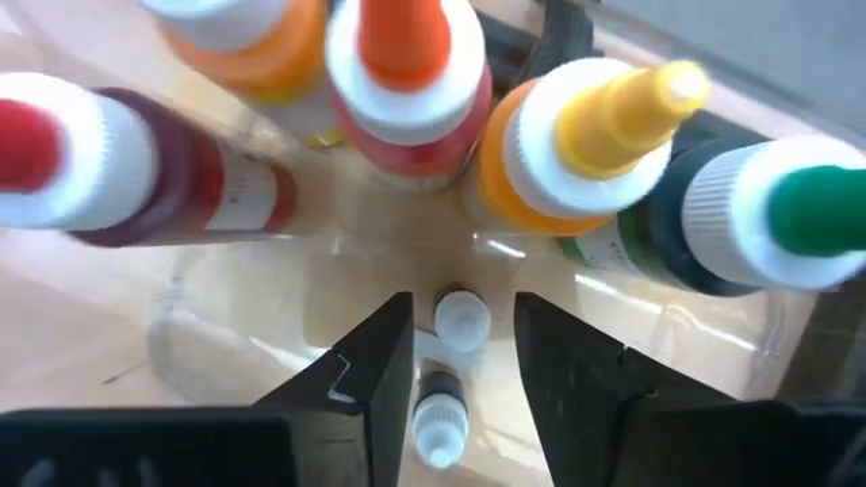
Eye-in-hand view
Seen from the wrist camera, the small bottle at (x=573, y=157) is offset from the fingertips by 1.3 cm right.
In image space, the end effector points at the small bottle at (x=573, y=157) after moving up.
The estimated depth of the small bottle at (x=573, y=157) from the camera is 7.1 cm.
